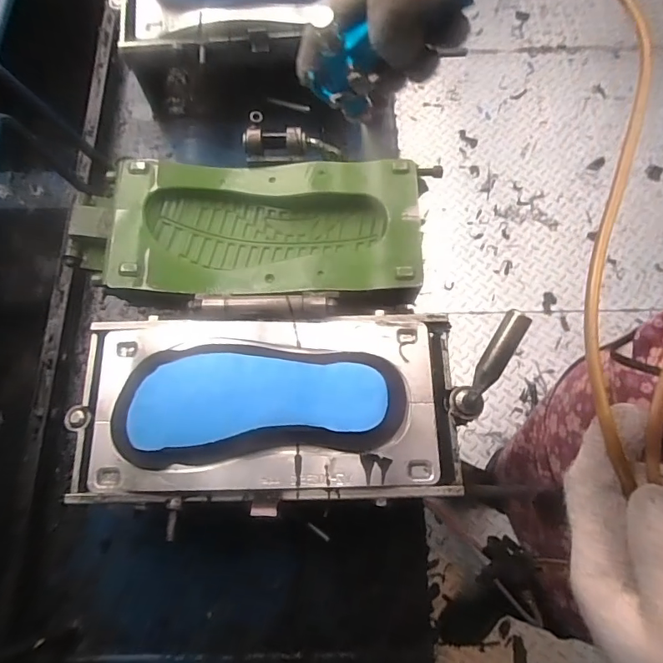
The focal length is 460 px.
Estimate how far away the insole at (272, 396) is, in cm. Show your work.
Edge pixels: (128, 406), (386, 383)
Actual span: about 25.9 cm
Span in pixels = sqrt((386 - 128)^2 + (406 - 383)^2) = 259 px
Depth = focal length * actual span / span in pixels = 460 * 25.9 / 259 = 46.0 cm
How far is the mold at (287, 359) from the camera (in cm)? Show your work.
Edge pixels: (63, 422), (453, 422)
Actual span: about 43.1 cm
Span in pixels = 453 - 63 = 390 px
Depth = focal length * actual span / span in pixels = 460 * 43.1 / 390 = 50.8 cm
